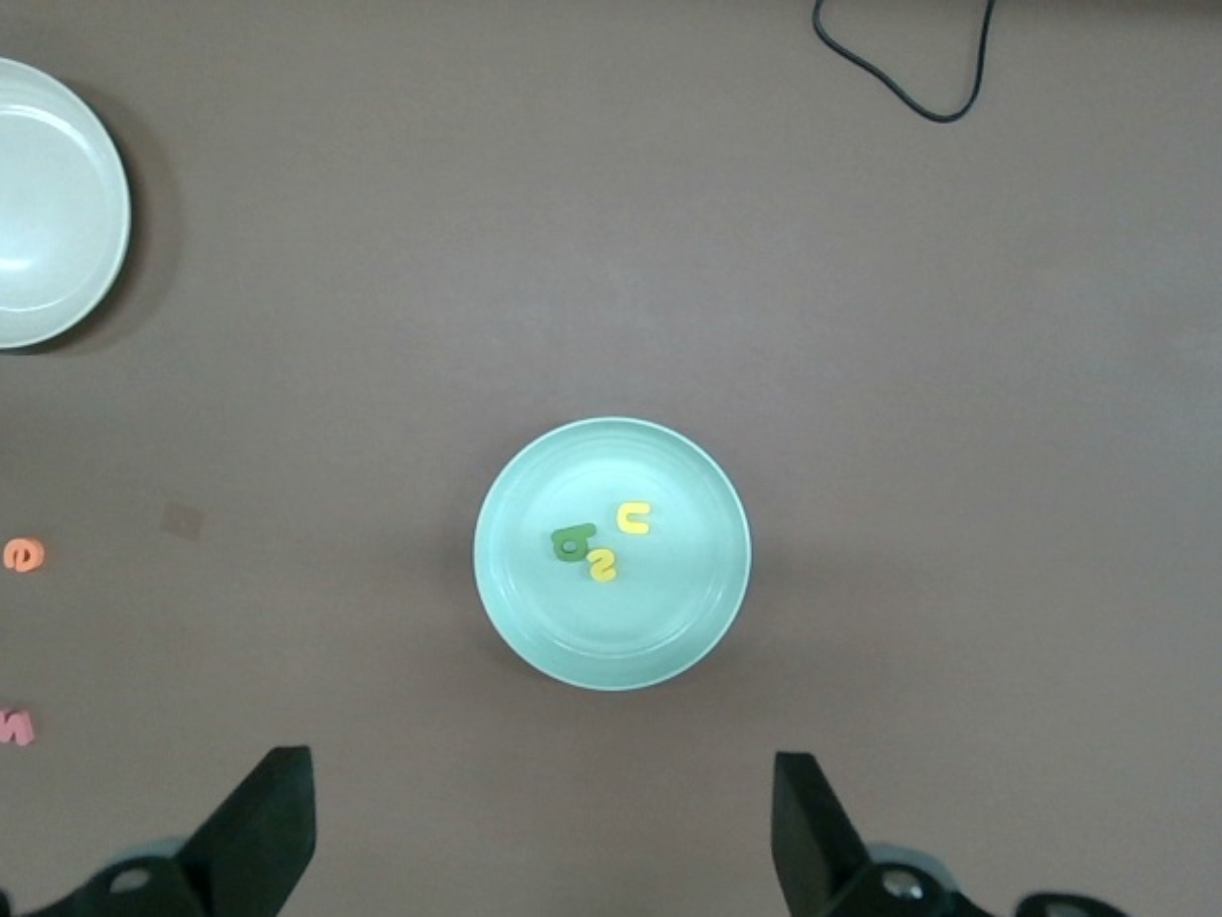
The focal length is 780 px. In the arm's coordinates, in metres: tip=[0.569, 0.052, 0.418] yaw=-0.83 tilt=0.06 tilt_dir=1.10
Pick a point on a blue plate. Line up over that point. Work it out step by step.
Blue plate: pixel (613, 536)
Where the gripper would land: (594, 534)
Gap right in the image ~ 0.014 m
Gap up in the image ~ -0.002 m
Image right, in the arm's axes = (cos(yaw), sin(yaw)) = (cos(-0.83), sin(-0.83)) = (0.675, -0.738)
Image up, in the arm's axes = (-sin(yaw), cos(yaw)) = (0.738, 0.675)
Move = gap right * image right + gap up * image up = 0.014 * (0.675, -0.738) + (-0.002) * (0.738, 0.675) = (0.008, -0.012) m
Target = tip + move = (0.569, 0.052) + (0.008, -0.012) = (0.577, 0.040) m
Distance to move = sqrt(0.008**2 + (-0.012)**2) = 0.014 m
Lined up before moving (within 0.02 m)? 0.014 < 0.02, so yes
